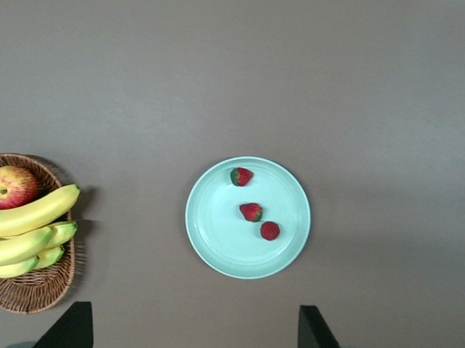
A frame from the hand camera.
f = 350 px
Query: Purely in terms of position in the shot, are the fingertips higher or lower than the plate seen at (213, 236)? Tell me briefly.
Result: In the shot, the fingertips appear lower than the plate seen at (213, 236).
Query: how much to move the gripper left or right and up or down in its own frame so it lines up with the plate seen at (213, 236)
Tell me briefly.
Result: Move 2 mm right and 48 mm down.
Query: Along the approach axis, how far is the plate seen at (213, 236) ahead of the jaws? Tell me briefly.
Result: 422 mm or so.
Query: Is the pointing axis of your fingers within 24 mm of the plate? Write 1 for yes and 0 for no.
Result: 0
